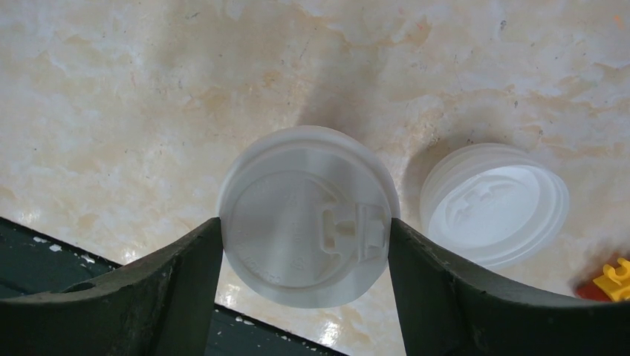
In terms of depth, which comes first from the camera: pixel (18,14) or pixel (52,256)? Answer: Pixel (18,14)
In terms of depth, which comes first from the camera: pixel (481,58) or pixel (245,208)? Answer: Pixel (245,208)
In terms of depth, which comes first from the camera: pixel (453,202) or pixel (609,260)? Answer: Pixel (453,202)
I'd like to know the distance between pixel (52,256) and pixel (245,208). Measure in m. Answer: 0.274 metres
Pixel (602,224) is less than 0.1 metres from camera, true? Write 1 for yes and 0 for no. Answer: 0
